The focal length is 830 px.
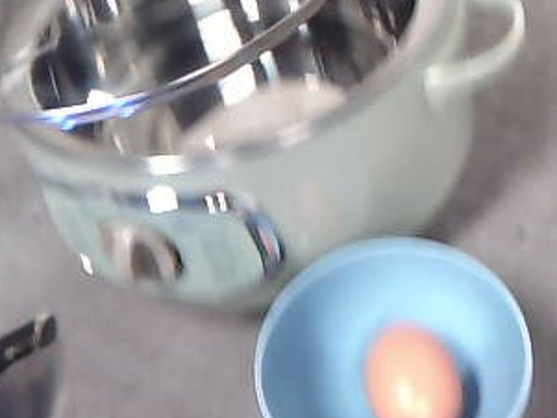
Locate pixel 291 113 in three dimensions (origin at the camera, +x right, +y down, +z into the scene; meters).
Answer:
(0.008, -0.061, 0.527)

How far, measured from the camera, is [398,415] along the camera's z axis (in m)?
0.37

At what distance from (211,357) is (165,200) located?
0.389 ft

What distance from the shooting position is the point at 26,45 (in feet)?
1.43

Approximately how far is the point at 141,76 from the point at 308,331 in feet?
0.64

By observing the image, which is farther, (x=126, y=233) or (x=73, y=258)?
(x=73, y=258)

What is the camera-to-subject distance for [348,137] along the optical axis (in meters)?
0.36

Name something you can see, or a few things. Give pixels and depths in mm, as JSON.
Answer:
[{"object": "steamer", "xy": [278, 159], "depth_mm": 354}, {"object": "plate", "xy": [313, 374], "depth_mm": 400}, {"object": "egg", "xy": [411, 385], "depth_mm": 368}]

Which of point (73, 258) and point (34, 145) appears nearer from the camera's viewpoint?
point (34, 145)

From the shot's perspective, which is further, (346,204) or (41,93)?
(41,93)

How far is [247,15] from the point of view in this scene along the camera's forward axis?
49.4 cm

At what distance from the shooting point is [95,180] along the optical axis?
371 mm

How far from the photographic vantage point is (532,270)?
438 mm

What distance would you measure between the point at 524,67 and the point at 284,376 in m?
0.27

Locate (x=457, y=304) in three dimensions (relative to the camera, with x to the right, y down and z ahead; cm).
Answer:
(8.6, 4.6, 39.8)

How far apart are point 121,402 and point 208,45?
16.74 inches

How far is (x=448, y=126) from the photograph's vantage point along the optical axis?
41.0 cm

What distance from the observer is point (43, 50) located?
442 mm
